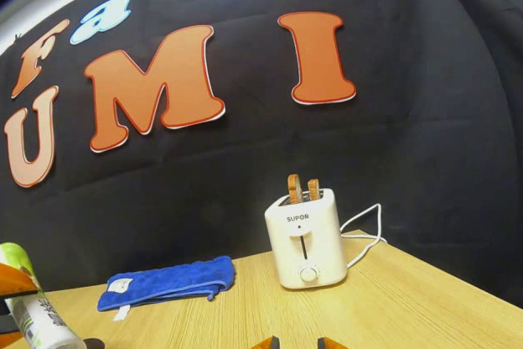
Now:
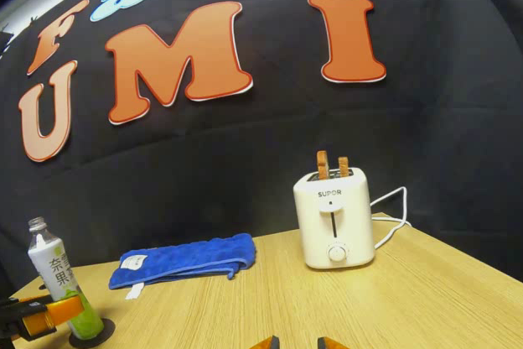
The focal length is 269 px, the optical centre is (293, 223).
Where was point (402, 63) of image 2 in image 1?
[372, 80]
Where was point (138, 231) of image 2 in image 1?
[123, 256]
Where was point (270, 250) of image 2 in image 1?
[248, 272]
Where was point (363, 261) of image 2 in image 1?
[335, 280]
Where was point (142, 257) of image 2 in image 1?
[127, 281]
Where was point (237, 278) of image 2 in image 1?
[217, 299]
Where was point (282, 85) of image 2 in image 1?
[253, 110]
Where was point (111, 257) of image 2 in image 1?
[99, 281]
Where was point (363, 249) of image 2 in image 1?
[334, 269]
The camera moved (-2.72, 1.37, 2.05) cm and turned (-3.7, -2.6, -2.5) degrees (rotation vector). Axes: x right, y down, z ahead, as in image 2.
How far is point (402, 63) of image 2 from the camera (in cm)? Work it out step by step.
Match in image 1: (372, 80)
Lens distortion: too large to triangulate
Depth by eye ≈ 50.6 cm
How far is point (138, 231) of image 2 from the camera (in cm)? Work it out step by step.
Match in image 1: (123, 256)
Lens distortion: too large to triangulate
Depth by eye ≈ 63.0 cm
